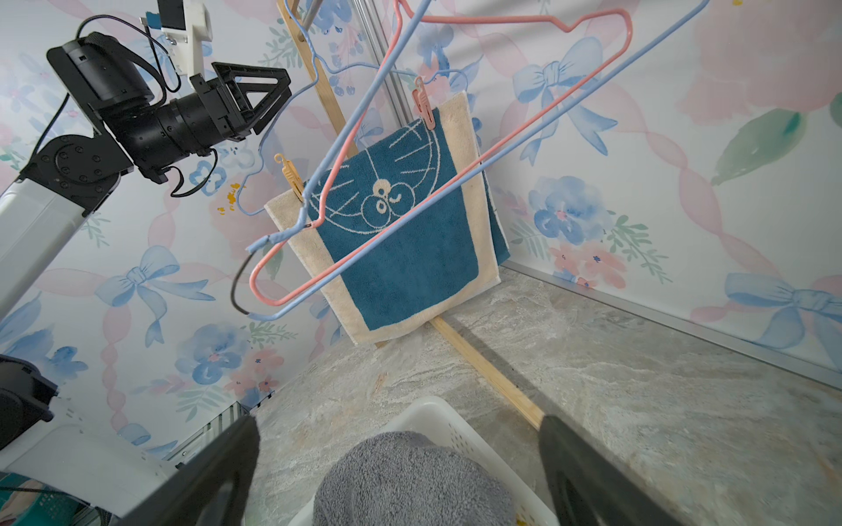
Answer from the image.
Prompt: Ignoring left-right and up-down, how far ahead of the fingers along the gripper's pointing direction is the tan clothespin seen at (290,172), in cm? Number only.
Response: 40.9

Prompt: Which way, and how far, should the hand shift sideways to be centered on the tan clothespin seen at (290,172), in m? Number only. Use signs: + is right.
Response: -0.179

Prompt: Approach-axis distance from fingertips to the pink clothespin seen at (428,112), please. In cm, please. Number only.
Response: 41.2

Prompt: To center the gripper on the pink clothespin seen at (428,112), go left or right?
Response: right

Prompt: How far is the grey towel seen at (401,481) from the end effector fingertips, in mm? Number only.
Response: 237

